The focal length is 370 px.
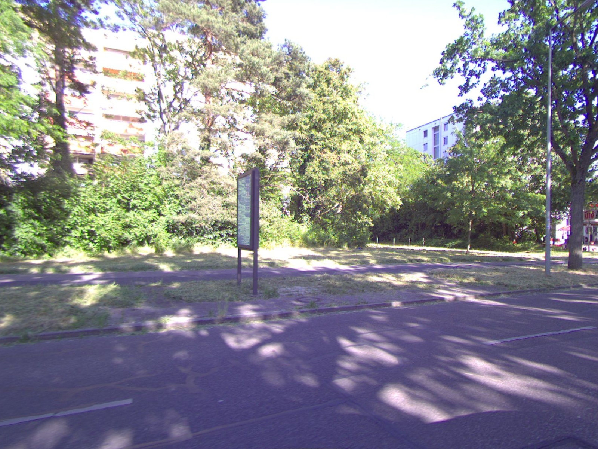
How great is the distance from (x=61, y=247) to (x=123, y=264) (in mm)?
5943

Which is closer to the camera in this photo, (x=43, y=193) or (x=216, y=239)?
(x=43, y=193)

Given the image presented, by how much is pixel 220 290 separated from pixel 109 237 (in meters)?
11.3

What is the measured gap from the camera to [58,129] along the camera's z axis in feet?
54.2

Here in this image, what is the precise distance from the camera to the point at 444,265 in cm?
1573

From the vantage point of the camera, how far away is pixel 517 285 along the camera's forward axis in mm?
10939

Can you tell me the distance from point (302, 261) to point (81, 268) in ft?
27.0

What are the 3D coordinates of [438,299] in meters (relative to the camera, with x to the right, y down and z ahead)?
(3.56, 1.84, 9.27)

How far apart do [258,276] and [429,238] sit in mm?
34655

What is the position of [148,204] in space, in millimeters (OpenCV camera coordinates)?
(-7878, -1026, 19538)

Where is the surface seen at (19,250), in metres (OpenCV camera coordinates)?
(-12.23, 1.09, 16.56)

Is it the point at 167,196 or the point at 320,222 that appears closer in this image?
the point at 167,196

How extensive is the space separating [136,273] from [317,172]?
52.5 feet

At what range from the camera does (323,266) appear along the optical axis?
47.8 feet

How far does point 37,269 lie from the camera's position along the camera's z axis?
39.5 feet

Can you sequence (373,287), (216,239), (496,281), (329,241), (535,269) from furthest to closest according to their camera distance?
(329,241) > (216,239) > (535,269) > (496,281) > (373,287)

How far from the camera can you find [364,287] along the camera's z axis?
10.2 m

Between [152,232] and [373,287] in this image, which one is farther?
[152,232]

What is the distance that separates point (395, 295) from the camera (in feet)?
30.2

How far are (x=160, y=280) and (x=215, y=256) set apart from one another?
21.8ft

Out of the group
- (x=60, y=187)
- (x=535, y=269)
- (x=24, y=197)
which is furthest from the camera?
(x=60, y=187)

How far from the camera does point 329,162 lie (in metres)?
29.1

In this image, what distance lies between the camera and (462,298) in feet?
30.6
